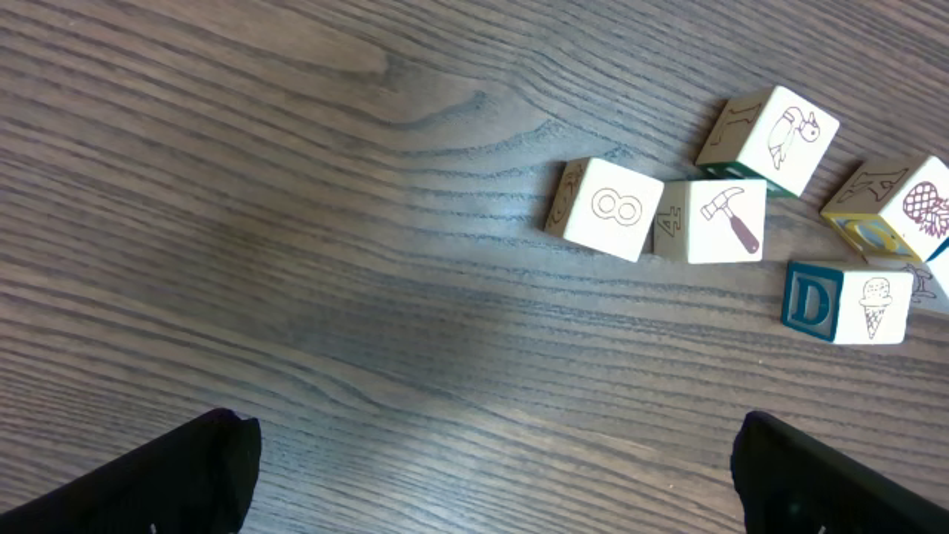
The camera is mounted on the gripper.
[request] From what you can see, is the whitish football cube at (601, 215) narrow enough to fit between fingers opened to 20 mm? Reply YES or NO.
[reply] NO
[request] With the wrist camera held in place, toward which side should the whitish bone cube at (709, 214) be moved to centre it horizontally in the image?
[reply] left
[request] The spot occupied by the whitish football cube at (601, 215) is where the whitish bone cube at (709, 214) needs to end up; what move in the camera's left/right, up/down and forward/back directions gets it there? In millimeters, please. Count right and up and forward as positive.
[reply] (-42, -1, -6)
